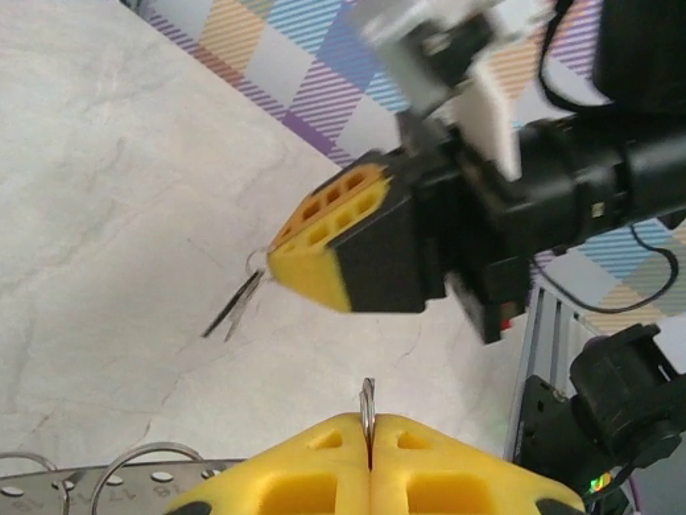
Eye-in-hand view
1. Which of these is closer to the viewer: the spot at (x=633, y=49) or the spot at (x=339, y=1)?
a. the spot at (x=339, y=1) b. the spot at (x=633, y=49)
b. the spot at (x=633, y=49)
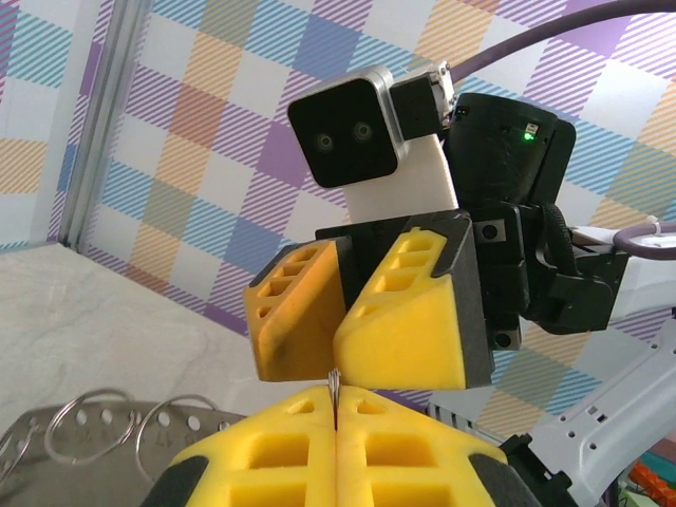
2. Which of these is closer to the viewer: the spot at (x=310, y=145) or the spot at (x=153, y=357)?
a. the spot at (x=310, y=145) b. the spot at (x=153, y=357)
a. the spot at (x=310, y=145)
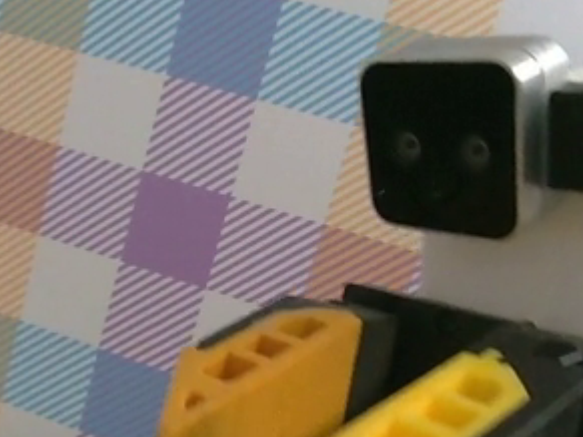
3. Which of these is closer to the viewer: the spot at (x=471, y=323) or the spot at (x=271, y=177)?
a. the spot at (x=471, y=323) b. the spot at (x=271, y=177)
a. the spot at (x=471, y=323)
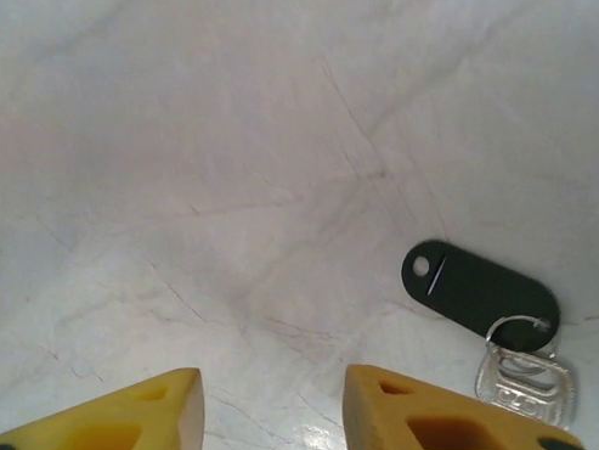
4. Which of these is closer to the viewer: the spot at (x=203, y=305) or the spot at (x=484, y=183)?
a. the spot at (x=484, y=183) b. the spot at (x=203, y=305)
a. the spot at (x=484, y=183)
